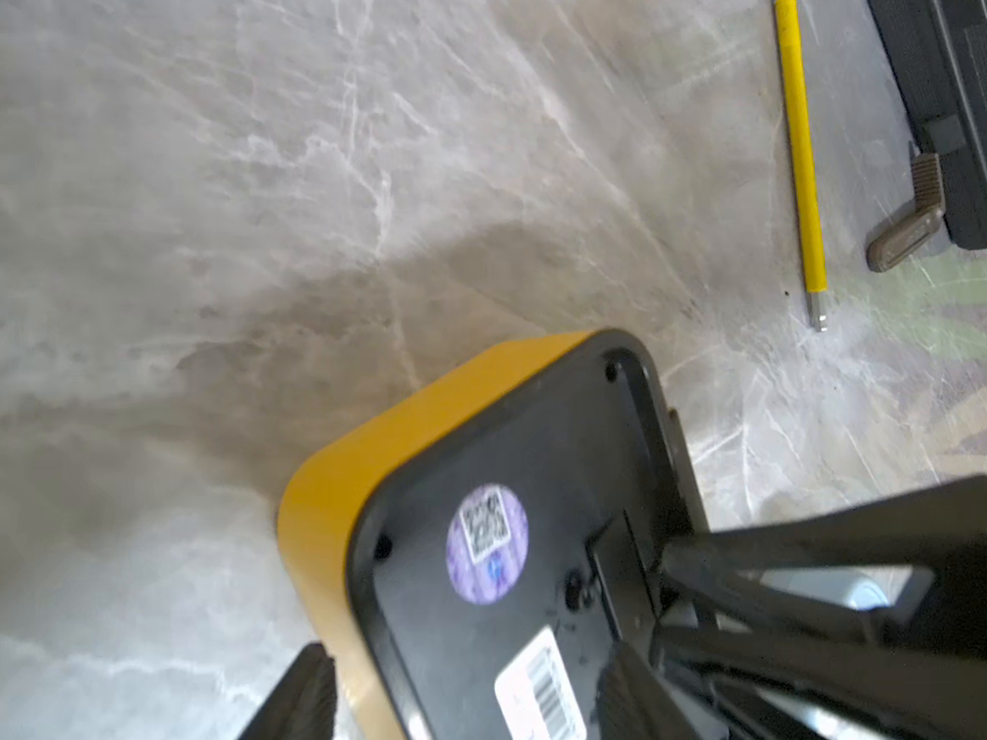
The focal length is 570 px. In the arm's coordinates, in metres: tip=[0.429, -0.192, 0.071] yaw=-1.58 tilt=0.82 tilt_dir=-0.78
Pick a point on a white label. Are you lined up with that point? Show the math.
White label: pixel (545, 721)
Spot straight below the gripper: (409, 645)
Error right in the image: about 0.036 m
Error up in the image: about -0.024 m
Image right, in the arm's axes = (cos(yaw), sin(yaw)) = (cos(-1.58), sin(-1.58)) = (-0.009, -1.000)
Image up, in the arm's axes = (-sin(yaw), cos(yaw)) = (1.000, -0.009)
Move = error right * image right + error up * image up = 0.036 * (-0.009, -1.000) + (-0.024) * (1.000, -0.009) = (-0.024, -0.036) m
Target = tip + move = (0.429, -0.192) + (-0.024, -0.036) = (0.405, -0.228) m
Length of the move = sqrt((-0.024)^2 + (-0.036)^2) = 0.043 m
Lined up (within 0.02 m)? 0.043 >= 0.02, so no
